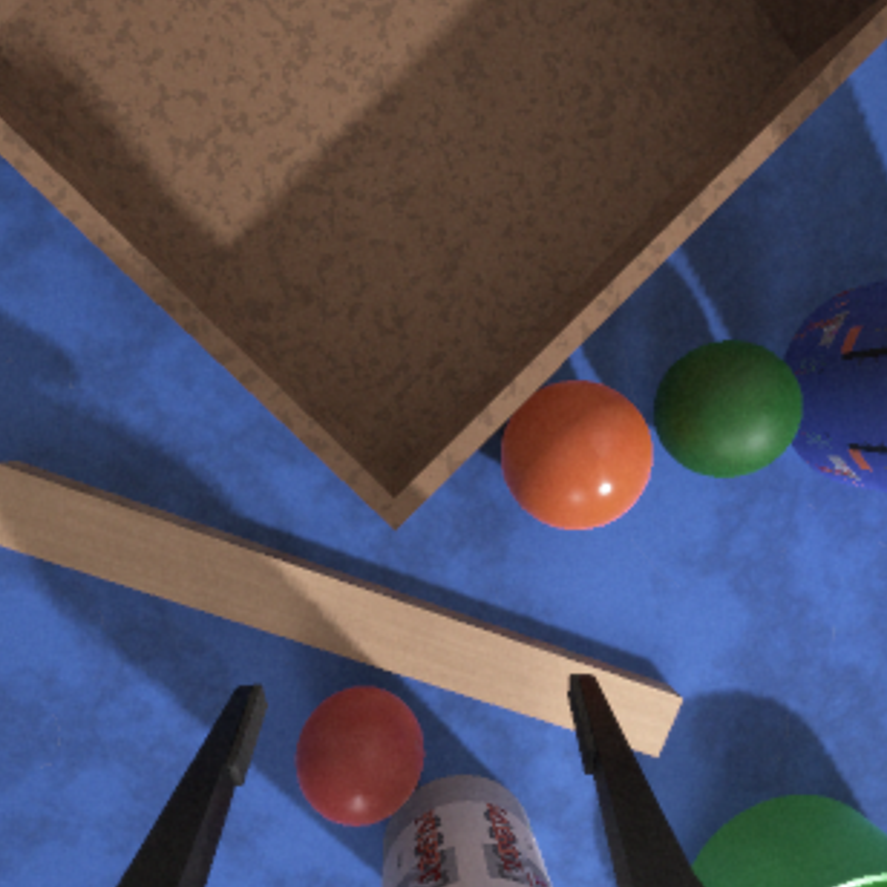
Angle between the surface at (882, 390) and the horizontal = 89 deg
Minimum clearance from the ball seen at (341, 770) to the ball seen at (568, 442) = 0.072 m
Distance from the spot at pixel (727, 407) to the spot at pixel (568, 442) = 0.048 m
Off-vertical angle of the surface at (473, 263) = 90 deg
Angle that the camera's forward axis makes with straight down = 6 deg
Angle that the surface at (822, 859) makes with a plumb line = 1 deg
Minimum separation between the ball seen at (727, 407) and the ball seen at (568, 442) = 0.007 m
